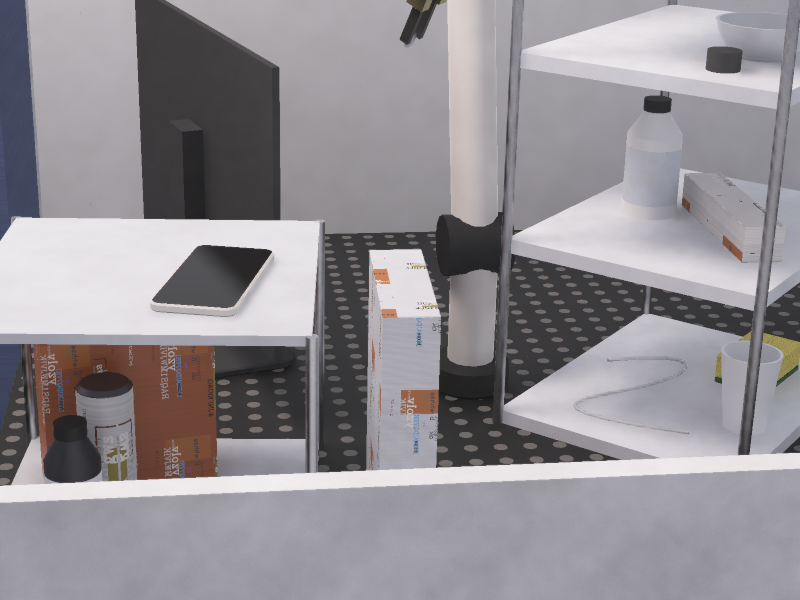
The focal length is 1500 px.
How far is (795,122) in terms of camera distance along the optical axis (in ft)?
7.587

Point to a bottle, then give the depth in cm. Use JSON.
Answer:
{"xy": [652, 162], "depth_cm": 164.6}

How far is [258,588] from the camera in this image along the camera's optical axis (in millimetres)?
870

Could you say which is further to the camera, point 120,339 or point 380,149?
point 380,149

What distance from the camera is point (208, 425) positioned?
1.495m

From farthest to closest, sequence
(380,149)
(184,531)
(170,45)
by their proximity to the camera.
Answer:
(380,149) > (170,45) > (184,531)

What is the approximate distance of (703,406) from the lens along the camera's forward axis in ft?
5.538

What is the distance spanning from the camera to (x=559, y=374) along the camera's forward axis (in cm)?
176.3

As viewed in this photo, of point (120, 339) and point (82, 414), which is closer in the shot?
point (120, 339)

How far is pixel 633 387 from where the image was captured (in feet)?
5.655

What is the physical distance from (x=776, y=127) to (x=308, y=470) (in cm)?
53.4

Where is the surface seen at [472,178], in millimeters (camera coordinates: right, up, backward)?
(81, 135, -1667)

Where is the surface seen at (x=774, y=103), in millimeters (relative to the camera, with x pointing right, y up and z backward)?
(346, 181, -1385)

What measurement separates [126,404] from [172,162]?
1.535 ft

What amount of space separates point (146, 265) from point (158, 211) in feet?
2.006

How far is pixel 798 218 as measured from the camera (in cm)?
168.6

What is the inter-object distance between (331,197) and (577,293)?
1.394ft

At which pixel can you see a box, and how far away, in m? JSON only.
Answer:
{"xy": [402, 362], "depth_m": 1.279}

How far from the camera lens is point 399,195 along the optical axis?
227.2cm
